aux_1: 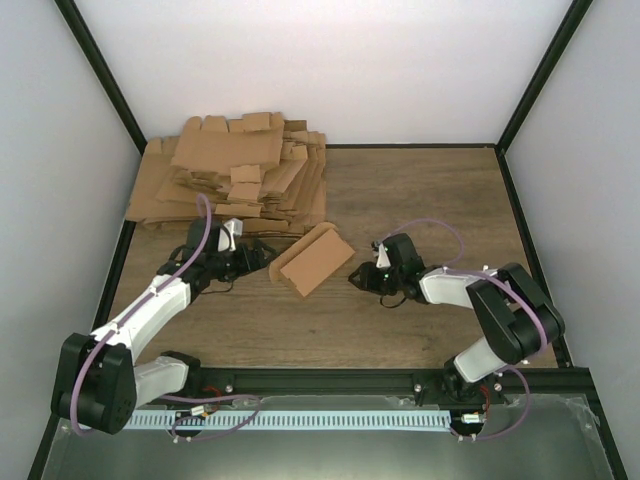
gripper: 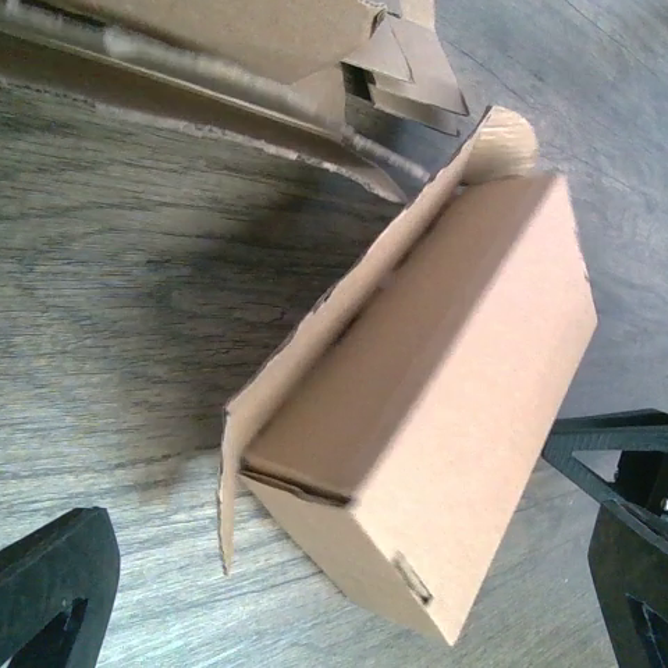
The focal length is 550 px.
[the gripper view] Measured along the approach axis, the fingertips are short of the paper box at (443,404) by 8.3 cm.
